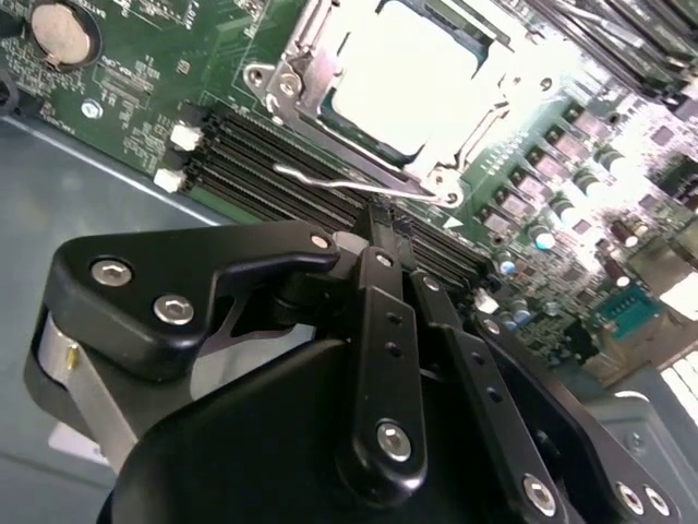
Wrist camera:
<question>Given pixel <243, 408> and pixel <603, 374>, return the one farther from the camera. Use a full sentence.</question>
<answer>Comparing pixel <243, 408> with pixel <603, 374>, the object at greater depth is pixel <603, 374>.</answer>
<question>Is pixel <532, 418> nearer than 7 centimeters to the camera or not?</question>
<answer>no</answer>
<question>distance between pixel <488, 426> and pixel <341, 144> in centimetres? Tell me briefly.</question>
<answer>Straight-line distance, pixel <488, 426> to pixel <341, 144>: 12.8 centimeters.</answer>
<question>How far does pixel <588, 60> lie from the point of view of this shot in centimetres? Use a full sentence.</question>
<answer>Pixel <588, 60> lies at roughly 15.6 centimeters from the camera.</answer>
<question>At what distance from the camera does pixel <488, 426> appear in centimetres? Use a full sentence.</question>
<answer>In camera coordinates, pixel <488, 426> has a depth of 7.4 centimeters.</answer>
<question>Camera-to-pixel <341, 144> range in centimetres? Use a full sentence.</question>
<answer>As far as I can tell, pixel <341, 144> is 17.5 centimeters from the camera.</answer>
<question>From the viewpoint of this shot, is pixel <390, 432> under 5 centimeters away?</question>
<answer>no</answer>
